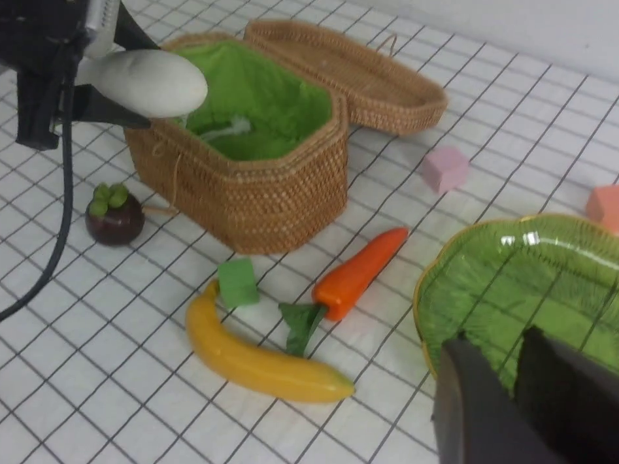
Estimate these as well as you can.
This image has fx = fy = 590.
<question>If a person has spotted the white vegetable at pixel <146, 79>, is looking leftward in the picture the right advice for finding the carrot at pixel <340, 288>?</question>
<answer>no</answer>
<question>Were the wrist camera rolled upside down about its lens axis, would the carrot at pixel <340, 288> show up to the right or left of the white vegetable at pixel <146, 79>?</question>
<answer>left</answer>
